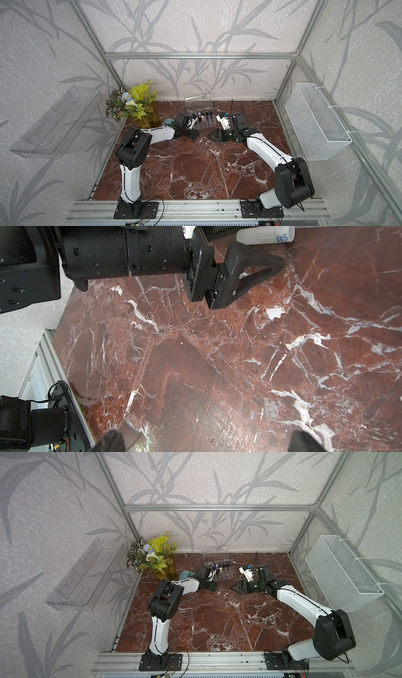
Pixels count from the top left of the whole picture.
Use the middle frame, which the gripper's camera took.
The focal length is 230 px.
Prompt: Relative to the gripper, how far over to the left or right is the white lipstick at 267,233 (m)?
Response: 0.069 m to the right.

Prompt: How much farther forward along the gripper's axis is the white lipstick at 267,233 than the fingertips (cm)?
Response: Approx. 21.1 cm.

